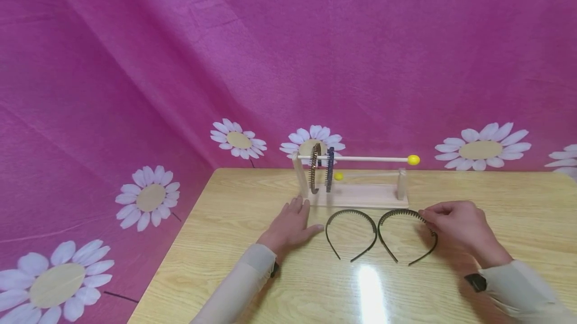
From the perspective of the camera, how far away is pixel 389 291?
17.96 inches

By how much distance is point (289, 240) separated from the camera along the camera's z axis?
510 mm

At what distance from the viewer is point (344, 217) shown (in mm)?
586

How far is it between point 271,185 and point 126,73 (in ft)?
1.622

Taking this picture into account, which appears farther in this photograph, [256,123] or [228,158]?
[228,158]

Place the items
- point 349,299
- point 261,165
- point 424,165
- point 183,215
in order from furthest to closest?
point 261,165 > point 183,215 > point 424,165 > point 349,299

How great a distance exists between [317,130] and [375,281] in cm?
40.5

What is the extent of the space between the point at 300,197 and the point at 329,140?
199 mm

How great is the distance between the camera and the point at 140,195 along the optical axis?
21.04 inches

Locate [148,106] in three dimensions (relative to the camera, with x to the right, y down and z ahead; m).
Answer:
(-0.347, -0.158, 0.573)

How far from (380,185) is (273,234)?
0.330 metres

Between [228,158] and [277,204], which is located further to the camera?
[228,158]

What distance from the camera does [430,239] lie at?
1.638ft

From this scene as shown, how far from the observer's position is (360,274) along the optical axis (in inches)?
19.18

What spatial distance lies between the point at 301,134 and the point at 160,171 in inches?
15.09

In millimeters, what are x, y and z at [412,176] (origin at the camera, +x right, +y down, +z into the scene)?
(352, 42, 622)

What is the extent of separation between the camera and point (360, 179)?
650mm

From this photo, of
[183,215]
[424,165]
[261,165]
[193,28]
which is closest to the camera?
[193,28]

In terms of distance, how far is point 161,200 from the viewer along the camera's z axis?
0.602 meters

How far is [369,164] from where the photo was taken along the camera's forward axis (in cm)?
65.6

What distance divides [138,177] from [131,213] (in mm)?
92

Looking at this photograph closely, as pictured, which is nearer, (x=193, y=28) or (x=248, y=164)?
(x=193, y=28)

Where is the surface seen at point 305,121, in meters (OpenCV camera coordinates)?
(0.054, -0.115, 0.577)
